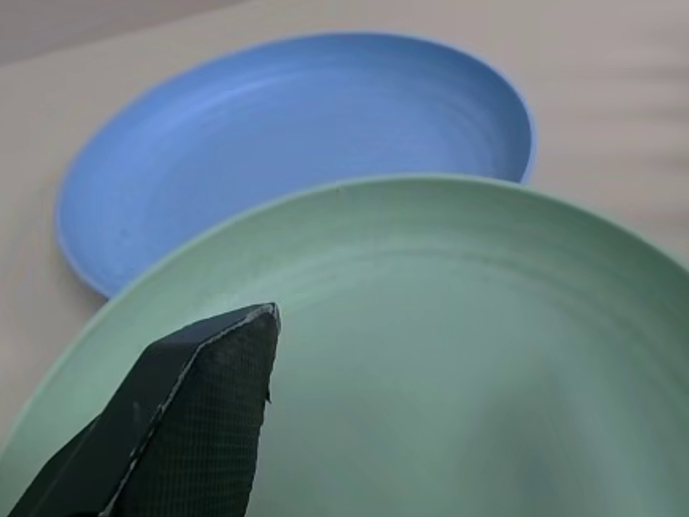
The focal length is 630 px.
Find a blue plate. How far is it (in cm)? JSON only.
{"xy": [296, 141], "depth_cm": 28.3}
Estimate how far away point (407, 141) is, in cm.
27.4
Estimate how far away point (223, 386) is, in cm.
7.9
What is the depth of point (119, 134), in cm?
27.8
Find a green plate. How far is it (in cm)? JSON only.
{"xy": [454, 443], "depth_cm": 16.3}
